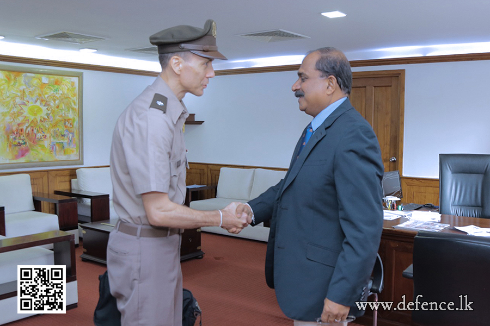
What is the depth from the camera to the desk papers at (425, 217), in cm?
370.9
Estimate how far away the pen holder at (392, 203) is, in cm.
411.7
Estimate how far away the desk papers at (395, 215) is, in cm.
377.1
